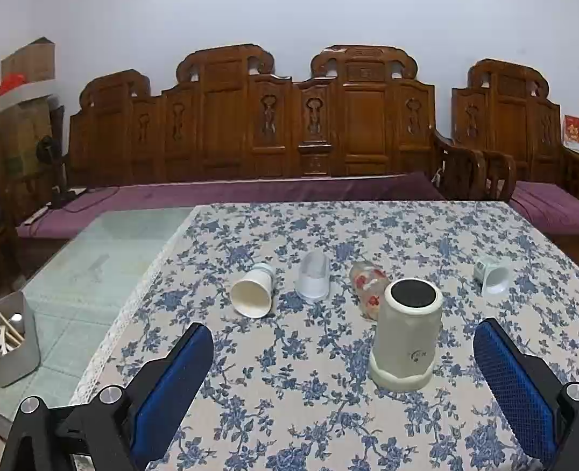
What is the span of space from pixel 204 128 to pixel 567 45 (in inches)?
84.52

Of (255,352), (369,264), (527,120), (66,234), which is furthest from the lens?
(527,120)

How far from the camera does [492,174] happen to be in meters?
1.10

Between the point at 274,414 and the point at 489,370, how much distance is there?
1.123ft

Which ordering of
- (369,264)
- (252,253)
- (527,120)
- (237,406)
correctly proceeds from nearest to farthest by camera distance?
1. (237,406)
2. (369,264)
3. (252,253)
4. (527,120)

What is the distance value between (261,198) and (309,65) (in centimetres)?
72.7

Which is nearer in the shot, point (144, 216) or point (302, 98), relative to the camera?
point (144, 216)

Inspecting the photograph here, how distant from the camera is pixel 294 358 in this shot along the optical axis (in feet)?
1.49

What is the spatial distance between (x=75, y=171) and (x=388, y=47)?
1.94m

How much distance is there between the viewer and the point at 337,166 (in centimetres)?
157.0

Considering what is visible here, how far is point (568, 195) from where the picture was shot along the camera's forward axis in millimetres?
1191

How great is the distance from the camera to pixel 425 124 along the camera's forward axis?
1.47 meters

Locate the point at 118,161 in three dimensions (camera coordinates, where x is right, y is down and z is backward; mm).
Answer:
(-1001, -411, -1699)

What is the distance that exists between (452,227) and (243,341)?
599 mm

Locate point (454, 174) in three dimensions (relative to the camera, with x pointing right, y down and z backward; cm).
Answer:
(65.4, -24.6, -119.0)

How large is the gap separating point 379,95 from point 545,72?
40.54 inches

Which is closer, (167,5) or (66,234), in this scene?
(66,234)

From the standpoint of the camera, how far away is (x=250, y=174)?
163.3cm

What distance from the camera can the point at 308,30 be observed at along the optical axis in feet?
4.64

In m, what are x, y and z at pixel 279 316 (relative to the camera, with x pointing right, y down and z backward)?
(-0.020, 0.135, -0.541)

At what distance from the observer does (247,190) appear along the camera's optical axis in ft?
4.74

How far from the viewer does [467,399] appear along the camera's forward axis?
1.132 ft

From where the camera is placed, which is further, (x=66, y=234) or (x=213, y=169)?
(x=213, y=169)
